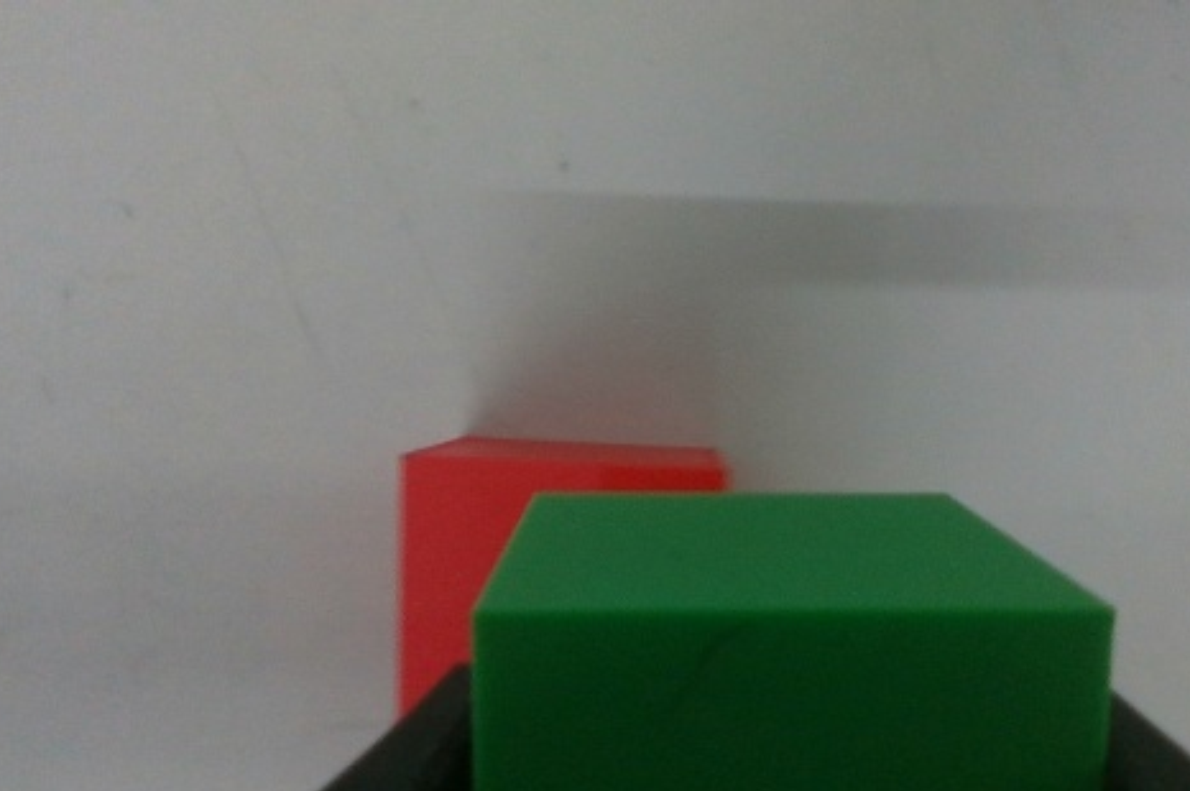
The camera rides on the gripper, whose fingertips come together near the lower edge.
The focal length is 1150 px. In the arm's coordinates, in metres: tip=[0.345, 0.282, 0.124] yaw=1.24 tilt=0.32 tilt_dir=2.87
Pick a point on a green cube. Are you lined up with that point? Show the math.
Green cube: at (787, 695)
Going straight down, the gripper lands at: (760, 764)
Error right in the picture: about 0.002 m
Error up in the picture: about 0.013 m
Picture right, in the arm's axes = (cos(yaw), sin(yaw)) = (cos(1.24), sin(1.24)) = (0.325, 0.946)
Picture up, in the arm's axes = (-sin(yaw), cos(yaw)) = (-0.946, 0.325)
Move = error right * picture right + error up * picture up = 0.002 * (0.325, 0.946) + 0.013 * (-0.946, 0.325) = (-0.012, 0.006) m
Target = tip + move = (0.345, 0.282) + (-0.012, 0.006) = (0.333, 0.288) m
Length of the move = sqrt((-0.012)^2 + 0.006^2) = 0.013 m
Lined up (within 0.02 m)? 0.013 < 0.02, so yes
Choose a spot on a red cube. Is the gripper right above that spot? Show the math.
Red cube: at (448, 557)
Going straight down, the gripper lands at: (760, 764)
Error right in the picture: about -0.049 m
Error up in the picture: about 0.012 m
Picture right, in the arm's axes = (cos(yaw), sin(yaw)) = (cos(1.24), sin(1.24)) = (0.325, 0.946)
Picture up, in the arm's axes = (-sin(yaw), cos(yaw)) = (-0.946, 0.325)
Move = error right * picture right + error up * picture up = -0.049 * (0.325, 0.946) + 0.012 * (-0.946, 0.325) = (-0.027, -0.042) m
Target = tip + move = (0.345, 0.282) + (-0.027, -0.042) = (0.318, 0.240) m
Length of the move = sqrt((-0.027)^2 + (-0.042)^2) = 0.050 m
Lined up (within 0.02 m)? 0.050 >= 0.02, so no
